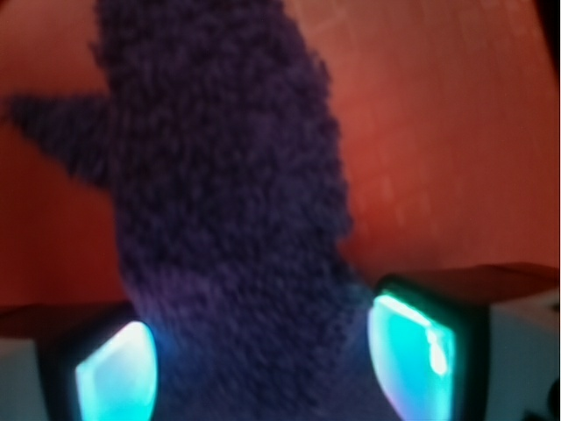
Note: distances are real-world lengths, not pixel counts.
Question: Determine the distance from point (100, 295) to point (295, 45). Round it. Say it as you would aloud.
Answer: eight centimetres

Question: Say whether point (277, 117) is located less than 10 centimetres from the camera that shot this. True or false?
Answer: true

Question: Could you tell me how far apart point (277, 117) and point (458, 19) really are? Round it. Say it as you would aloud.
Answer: five centimetres

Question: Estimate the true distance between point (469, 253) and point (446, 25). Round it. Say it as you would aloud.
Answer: six centimetres

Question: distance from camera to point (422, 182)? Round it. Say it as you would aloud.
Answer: eight centimetres

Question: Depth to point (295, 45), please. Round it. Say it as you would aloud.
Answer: seven centimetres

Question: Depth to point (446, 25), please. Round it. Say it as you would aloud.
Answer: seven centimetres

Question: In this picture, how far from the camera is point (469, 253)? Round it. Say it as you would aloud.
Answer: eight centimetres

